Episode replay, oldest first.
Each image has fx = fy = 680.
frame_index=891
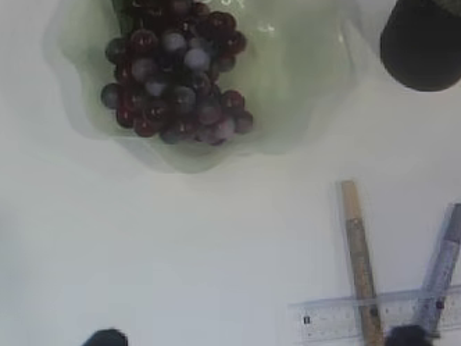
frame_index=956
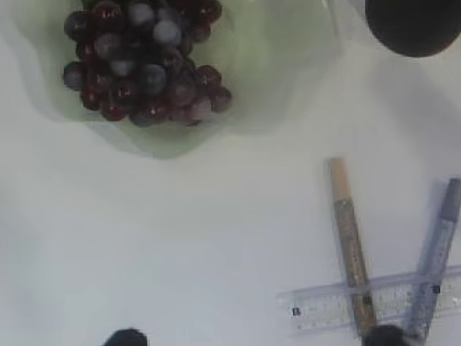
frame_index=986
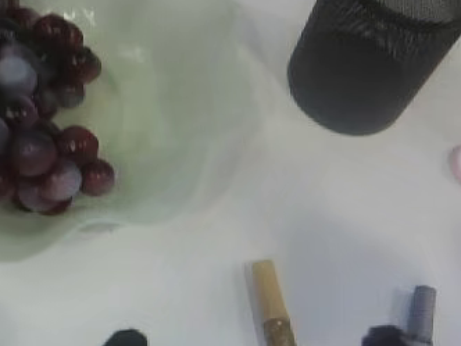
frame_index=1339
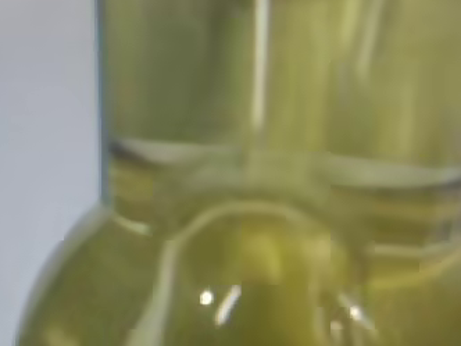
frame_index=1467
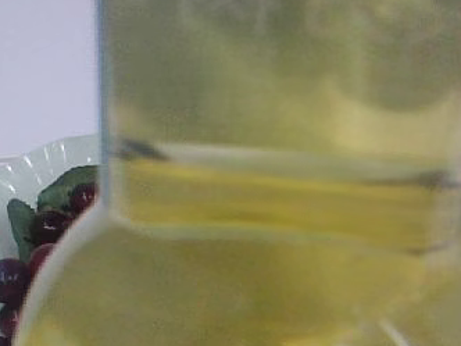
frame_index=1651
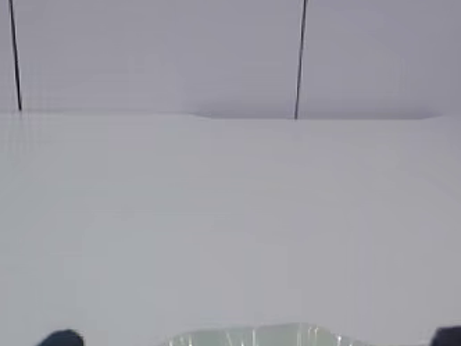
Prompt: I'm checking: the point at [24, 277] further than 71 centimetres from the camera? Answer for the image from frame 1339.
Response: nope

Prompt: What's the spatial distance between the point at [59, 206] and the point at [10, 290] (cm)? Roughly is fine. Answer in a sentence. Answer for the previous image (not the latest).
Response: Between the point at [59, 206] and the point at [10, 290], the distance is 8 centimetres.

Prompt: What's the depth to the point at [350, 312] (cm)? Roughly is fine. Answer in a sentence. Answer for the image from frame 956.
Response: Looking through the camera, the point at [350, 312] is about 47 centimetres away.

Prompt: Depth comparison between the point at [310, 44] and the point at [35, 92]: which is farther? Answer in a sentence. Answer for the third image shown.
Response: Out of the point at [310, 44] and the point at [35, 92], the one further from the camera is the point at [310, 44].

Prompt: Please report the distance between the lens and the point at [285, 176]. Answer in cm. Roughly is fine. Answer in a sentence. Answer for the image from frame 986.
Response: The range from the camera to the point at [285, 176] is 39 centimetres.

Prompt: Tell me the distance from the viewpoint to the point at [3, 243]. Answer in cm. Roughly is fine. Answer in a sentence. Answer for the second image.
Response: The point at [3, 243] has a depth from the camera of 47 centimetres.

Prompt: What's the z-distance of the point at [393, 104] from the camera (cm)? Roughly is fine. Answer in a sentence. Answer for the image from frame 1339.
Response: From the lens, the point at [393, 104] is about 30 centimetres away.

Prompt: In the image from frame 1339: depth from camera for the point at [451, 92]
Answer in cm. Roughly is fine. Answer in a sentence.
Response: The z-distance from the camera to the point at [451, 92] is 30 centimetres.

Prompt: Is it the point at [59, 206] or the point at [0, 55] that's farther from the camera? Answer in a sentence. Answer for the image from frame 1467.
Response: Comparing how far the point at [59, 206] and the point at [0, 55] are from the camera, the farther is the point at [0, 55].

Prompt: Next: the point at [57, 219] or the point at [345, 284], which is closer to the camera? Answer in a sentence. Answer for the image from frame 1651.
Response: Of the two, the point at [57, 219] and the point at [345, 284], the one nearest the camera is the point at [345, 284].

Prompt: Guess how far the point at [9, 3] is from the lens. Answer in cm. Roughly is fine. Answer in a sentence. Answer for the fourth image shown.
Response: The estimated depth of the point at [9, 3] from the camera is 33 centimetres.

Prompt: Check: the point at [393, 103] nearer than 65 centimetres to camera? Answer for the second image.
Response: yep

